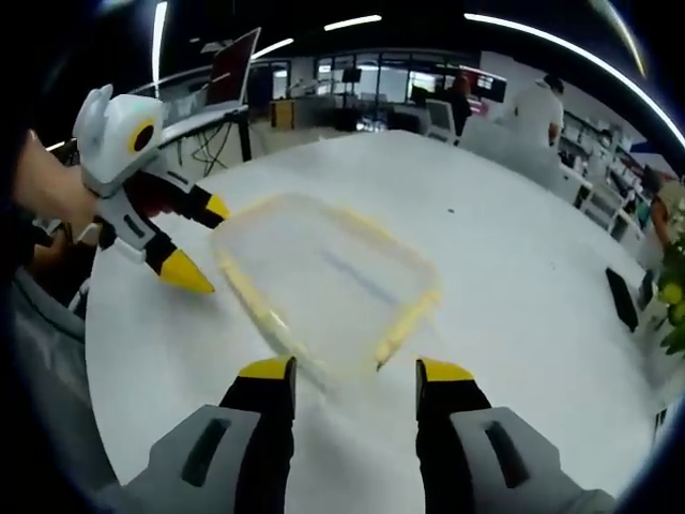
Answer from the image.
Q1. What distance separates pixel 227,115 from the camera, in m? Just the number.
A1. 0.42

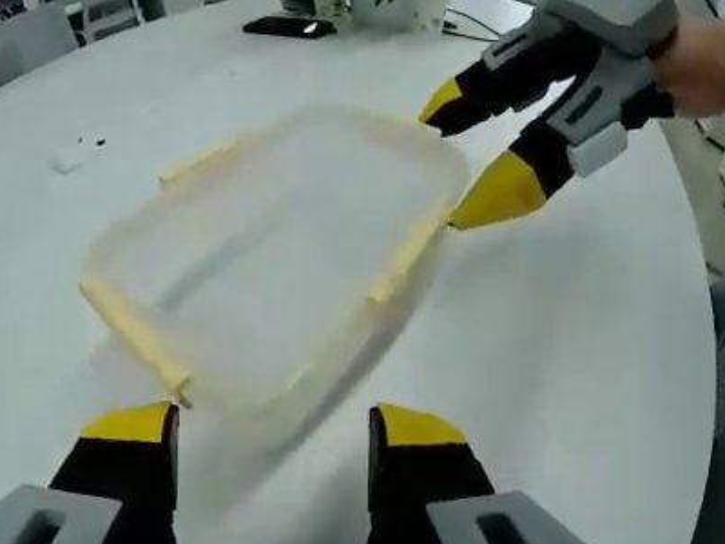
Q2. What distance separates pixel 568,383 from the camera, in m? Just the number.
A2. 0.18

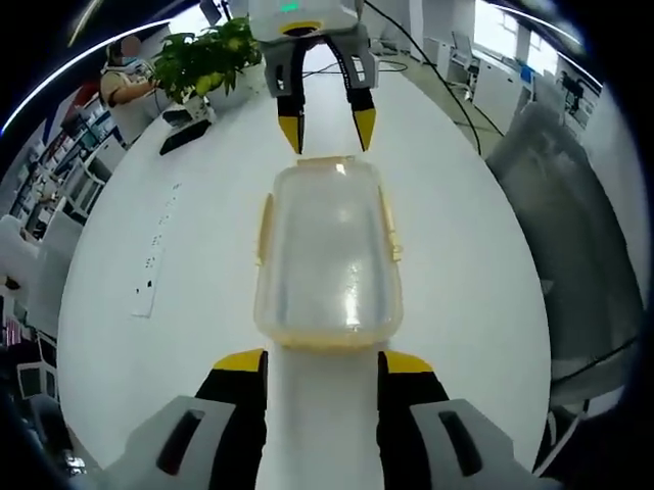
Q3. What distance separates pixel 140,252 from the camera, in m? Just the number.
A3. 0.29

